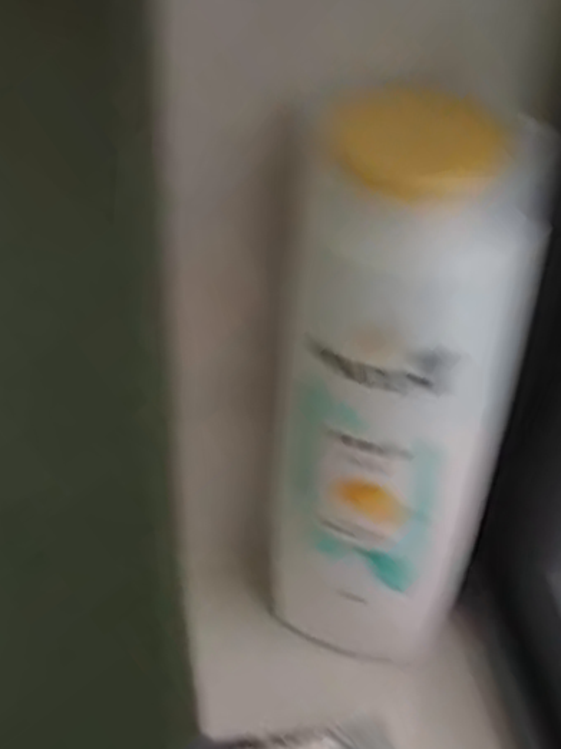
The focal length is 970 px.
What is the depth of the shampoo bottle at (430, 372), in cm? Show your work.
Endpoints: (448, 95), (335, 649)
True span ≈ 17.5 cm
Apparent span = √((448 − 335)² + (649 − 95)²) = 565 px
Depth = focal length × true span ÷ apparent span = 970 × 17.5 ÷ 565 = 30.0 cm
